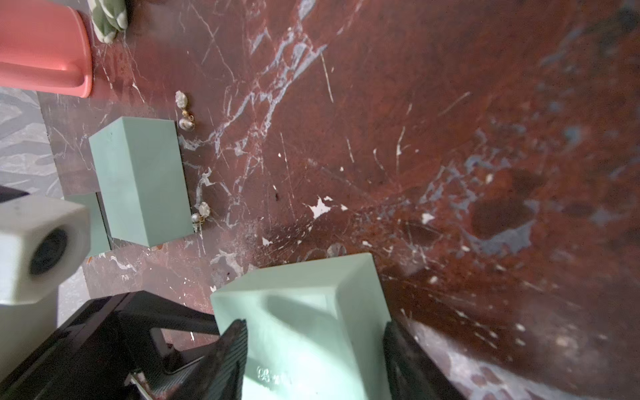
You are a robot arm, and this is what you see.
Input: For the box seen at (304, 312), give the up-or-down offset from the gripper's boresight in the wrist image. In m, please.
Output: up by 0.010
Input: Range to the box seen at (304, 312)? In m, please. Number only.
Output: 0.090
